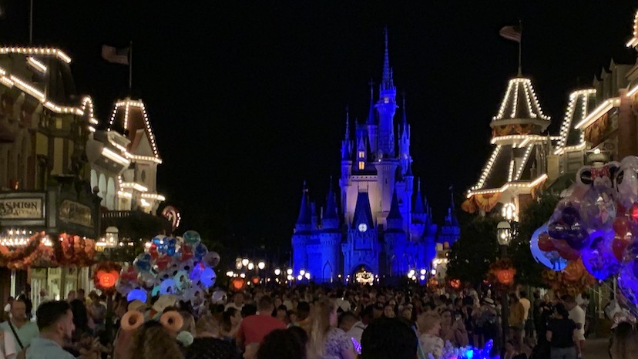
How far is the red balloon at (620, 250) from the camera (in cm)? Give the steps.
Edge pixels: (626, 239), (618, 261)
Real size ≈ 30.1 cm
Apparent size = √((626 − 618)² + (261 − 239)²) = 23 px
Focal length ≈ 960 px
Depth = focal length × real size ÷ apparent size = 960 × 30.1 ÷ 23 = 1256.3 cm
